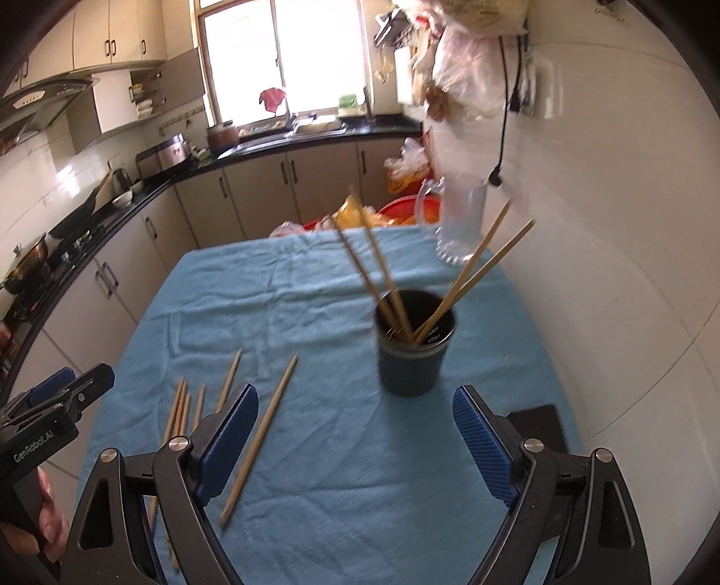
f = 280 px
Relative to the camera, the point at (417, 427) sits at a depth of 11 in.
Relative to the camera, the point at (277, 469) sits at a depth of 10 in.
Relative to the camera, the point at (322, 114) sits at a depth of 61 in.
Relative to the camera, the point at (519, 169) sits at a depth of 19 in.
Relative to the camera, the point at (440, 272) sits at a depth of 18 in.
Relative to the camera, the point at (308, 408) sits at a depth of 12 in.
